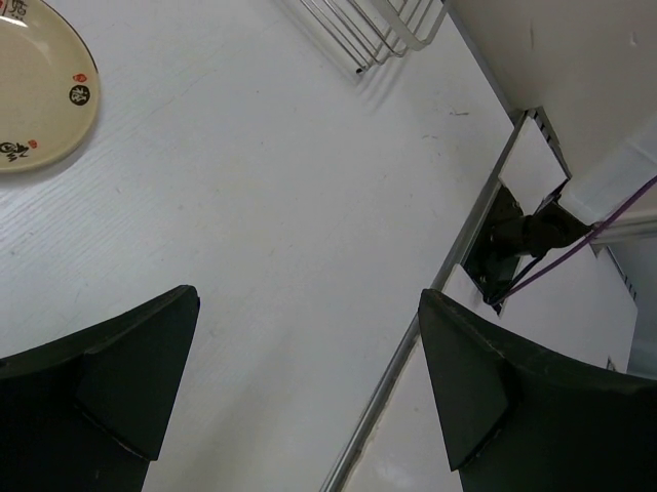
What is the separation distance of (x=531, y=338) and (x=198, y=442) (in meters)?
0.574

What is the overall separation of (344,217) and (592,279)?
0.680 metres

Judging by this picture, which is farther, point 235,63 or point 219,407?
point 235,63

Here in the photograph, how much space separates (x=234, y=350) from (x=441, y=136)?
0.445m

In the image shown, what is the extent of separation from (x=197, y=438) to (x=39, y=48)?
0.353 meters

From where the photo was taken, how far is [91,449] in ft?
0.278

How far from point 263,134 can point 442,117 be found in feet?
1.070

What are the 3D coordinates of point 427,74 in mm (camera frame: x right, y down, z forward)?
(164, -270, 615)

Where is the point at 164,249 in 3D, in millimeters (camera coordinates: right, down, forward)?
(-140, 0, 362)

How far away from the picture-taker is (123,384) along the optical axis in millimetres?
97

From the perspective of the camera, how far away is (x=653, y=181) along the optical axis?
450 mm

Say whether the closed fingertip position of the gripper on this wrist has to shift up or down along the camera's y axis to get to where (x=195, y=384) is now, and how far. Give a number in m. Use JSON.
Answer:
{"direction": "down", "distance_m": 0.105}

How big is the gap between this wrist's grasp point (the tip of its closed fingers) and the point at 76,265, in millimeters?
256

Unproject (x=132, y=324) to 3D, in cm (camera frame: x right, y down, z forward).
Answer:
(-4.9, 1.9, 10.4)

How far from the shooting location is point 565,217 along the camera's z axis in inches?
21.05

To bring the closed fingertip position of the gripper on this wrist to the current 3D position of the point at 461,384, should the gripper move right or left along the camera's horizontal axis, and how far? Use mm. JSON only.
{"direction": "right", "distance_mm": 41}

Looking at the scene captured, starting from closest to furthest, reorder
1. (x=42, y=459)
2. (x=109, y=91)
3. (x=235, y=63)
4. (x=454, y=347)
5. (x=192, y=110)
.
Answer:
(x=42, y=459)
(x=454, y=347)
(x=109, y=91)
(x=192, y=110)
(x=235, y=63)

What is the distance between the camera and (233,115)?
0.417 m

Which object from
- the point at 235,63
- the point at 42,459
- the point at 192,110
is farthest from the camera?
the point at 235,63

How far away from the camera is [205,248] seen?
383 mm

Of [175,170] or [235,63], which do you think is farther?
[235,63]

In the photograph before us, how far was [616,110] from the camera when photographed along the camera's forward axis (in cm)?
71.5

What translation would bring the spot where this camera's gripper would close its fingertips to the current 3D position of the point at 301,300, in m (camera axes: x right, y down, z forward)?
(-0.016, 0.038, 0.286)

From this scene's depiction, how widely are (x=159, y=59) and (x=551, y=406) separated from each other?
42.3 cm

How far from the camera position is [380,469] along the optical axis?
463 mm

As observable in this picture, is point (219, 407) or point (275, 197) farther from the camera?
point (275, 197)

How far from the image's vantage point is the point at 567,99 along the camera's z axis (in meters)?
0.752
